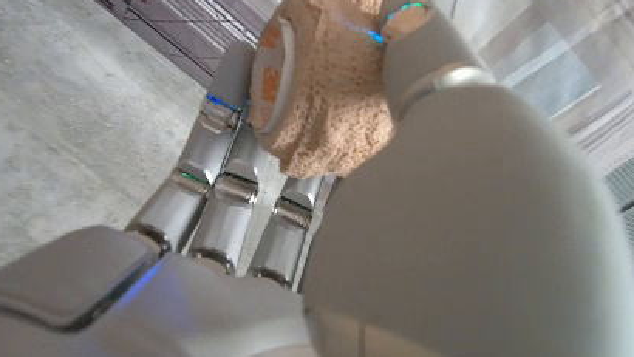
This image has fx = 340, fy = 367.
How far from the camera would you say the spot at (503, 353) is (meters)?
That's 0.047 meters.
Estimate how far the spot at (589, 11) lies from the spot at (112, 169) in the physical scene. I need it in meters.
About 0.621 meters.
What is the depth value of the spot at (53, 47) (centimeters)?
I'd say 47.1 centimeters.
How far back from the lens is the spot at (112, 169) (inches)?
I'd say 16.3 inches.
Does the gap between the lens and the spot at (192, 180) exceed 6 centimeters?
yes
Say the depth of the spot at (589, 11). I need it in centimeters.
I'd estimate 46.7 centimeters.
